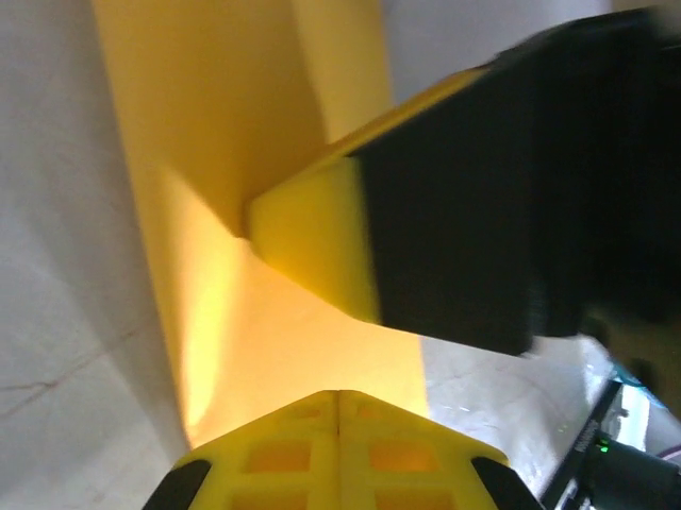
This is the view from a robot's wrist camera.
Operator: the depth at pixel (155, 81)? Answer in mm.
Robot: 86 millimeters
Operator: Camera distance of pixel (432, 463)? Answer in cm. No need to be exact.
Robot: 7 centimeters
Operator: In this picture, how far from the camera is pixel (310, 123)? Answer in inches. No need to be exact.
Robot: 5 inches
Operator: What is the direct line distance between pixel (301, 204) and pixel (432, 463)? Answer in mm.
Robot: 53 millimeters
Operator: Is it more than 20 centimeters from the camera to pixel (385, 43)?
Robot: no
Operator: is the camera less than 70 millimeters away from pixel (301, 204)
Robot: no
